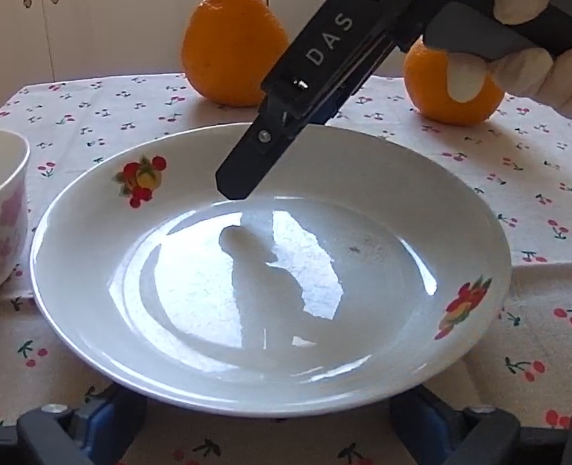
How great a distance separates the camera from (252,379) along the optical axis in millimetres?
155

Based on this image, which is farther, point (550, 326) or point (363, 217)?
point (363, 217)

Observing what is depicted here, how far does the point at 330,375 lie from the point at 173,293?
68mm

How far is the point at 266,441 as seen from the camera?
0.15m

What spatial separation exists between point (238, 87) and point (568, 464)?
0.33 meters

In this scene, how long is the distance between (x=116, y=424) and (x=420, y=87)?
0.32m

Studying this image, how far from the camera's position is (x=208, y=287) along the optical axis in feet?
0.62

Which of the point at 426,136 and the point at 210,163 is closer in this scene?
the point at 210,163

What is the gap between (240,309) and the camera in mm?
182

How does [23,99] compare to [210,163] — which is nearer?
[210,163]

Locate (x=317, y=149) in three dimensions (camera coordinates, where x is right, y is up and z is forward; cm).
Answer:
(1.5, 4.1, 24.2)

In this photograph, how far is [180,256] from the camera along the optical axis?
20.5 centimetres

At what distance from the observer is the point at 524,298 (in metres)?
0.20

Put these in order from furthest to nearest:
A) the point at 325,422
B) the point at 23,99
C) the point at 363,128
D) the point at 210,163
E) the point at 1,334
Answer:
the point at 23,99 → the point at 363,128 → the point at 210,163 → the point at 1,334 → the point at 325,422

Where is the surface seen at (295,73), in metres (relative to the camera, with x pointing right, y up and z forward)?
(0.003, 0.055, 0.169)

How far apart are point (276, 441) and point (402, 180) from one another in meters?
0.13

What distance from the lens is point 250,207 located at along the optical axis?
23.5cm

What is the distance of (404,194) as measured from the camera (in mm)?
220

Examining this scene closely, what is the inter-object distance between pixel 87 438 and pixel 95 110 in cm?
32.2

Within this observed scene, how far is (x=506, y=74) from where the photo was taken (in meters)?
0.19

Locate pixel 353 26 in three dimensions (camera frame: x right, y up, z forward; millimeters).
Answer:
(23, 70, 159)

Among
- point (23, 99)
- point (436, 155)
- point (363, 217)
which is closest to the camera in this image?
point (363, 217)

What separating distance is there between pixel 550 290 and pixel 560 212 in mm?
82
